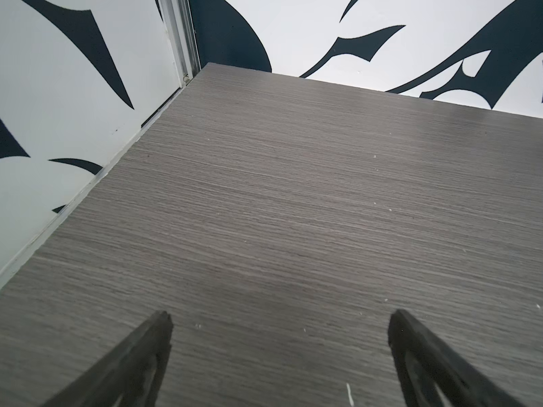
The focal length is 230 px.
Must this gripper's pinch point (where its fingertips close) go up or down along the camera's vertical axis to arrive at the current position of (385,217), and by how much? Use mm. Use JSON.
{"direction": "up", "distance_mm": 35}

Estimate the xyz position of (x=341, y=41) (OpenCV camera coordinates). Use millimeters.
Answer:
(118, -256, 371)

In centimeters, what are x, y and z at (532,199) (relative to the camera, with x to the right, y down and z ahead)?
(28.0, -0.4, 23.5)

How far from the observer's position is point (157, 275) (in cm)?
17.8

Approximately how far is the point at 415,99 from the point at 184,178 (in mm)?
373

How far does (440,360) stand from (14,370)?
0.222 metres

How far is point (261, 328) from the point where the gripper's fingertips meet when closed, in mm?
70

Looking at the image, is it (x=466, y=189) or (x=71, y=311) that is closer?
(x=71, y=311)

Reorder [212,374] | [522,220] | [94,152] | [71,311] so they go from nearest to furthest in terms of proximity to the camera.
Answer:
1. [212,374]
2. [71,311]
3. [522,220]
4. [94,152]

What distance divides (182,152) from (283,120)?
139 millimetres

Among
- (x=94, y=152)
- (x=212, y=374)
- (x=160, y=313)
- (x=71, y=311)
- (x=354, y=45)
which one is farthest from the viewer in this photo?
(x=354, y=45)

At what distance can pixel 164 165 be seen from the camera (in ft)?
0.827

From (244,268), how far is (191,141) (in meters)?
0.170

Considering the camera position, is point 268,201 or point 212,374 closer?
point 212,374

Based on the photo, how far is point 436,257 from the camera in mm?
192

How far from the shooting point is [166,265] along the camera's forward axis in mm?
183

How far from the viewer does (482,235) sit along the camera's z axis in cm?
20.6

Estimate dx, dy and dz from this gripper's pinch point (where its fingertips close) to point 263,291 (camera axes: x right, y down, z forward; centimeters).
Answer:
(-0.8, 1.4, 7.7)

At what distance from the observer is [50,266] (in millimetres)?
182

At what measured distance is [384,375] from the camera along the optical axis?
5.64 inches

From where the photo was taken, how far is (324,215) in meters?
0.215

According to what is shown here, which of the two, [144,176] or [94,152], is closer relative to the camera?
[144,176]

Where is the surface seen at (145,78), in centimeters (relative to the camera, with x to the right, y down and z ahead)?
(-19.5, -18.1, 35.0)

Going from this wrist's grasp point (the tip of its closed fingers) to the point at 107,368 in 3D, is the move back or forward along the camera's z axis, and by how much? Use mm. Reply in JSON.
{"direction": "back", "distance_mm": 29}

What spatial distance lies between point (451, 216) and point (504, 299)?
0.243 ft

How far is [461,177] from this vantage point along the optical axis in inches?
9.91

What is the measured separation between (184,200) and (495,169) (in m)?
0.357
